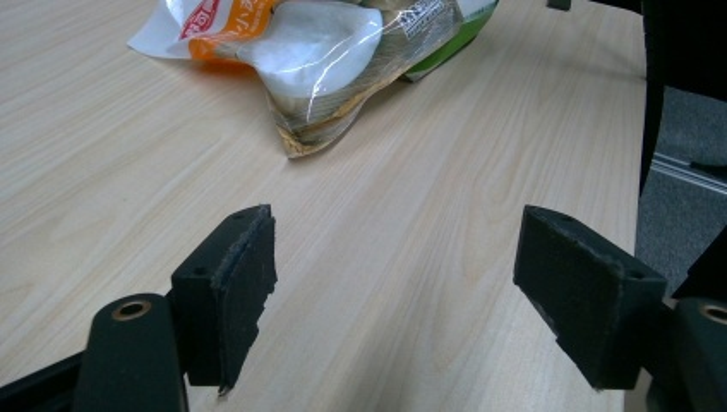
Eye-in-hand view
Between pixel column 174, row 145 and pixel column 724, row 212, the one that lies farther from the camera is pixel column 724, row 212.
